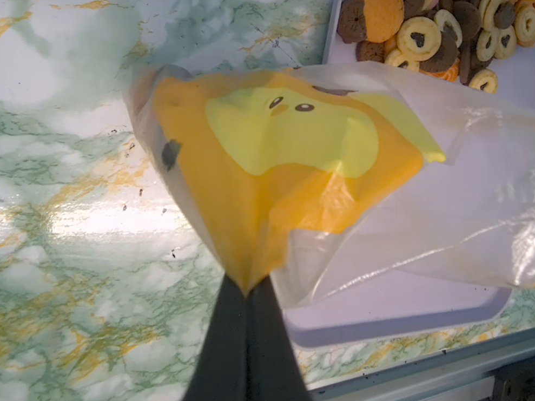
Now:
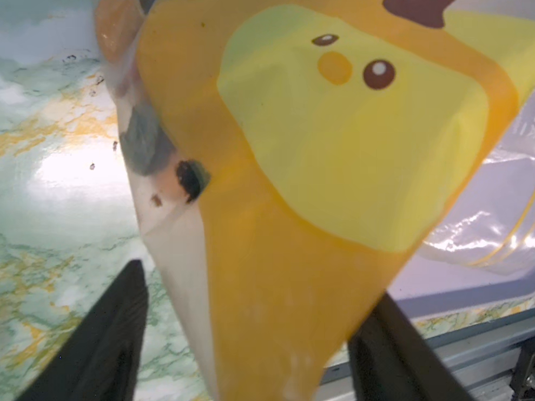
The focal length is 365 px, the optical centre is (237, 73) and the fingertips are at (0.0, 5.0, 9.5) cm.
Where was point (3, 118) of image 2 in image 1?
[67, 174]
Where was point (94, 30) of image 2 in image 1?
[128, 112]
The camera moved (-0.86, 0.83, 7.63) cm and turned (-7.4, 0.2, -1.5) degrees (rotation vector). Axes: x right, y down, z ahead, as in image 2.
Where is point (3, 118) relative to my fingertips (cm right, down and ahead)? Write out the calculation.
In image 1: (67, 174)
Lens distortion: small
Corrected for the turn = (67, 174) rotated by (7.4, -0.2, 1.5) degrees = (68, 121)
Parallax in x = 68 − 3 = 65 px
Pixels from centre = 68 − 237 = -169 px
Depth = (focal length × move right − pixels from centre × move ahead) / parallax = (365 × (-0.86) − (-169) × 7.63) / 65 = (-313.9 − (-1289.47)) / 65 = 975.57 / 65 = 15.0 cm
Right of the camera ≈ -9.7 cm
Down from the camera ≈ 1.7 cm
Offset = (right, down, depth) − fingertips = (-9.7, 1.7, 15.0) − (0.0, 5.0, 9.5) = (-9.7, -3.3, 5.5) cm
Between the fingers? no
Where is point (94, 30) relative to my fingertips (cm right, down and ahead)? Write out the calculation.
In image 1: (128, 112)
Lens distortion: small
Corrected for the turn = (128, 112) rotated by (7.4, -0.2, 1.5) degrees = (127, 62)
Parallax in x = 127 − 94 = 33 px
Pixels from centre = 127 − 237 = -110 px
Depth = (focal length × move right − pixels from centre × move ahead) / parallax = (365 × (-0.86) − (-110) × 7.63) / 33 = (-313.9 − (-839.3)) / 33 = 525.4 / 33 = 15.9 cm
Right of the camera = (x − centre x) × depth / focal length = (94 − 237) × 15.9 / 365 = -6.2 cm
Down from the camera = (y − centre y) × depth / focal length = (30 − 73) × 15.9 / 365 = -1.9 cm
Offset = (right, down, depth) − fingertips = (-6.2, -1.9, 15.9) − (0.0, 5.0, 9.5) = (-6.2, -6.9, 6.4) cm
Between the fingers? no
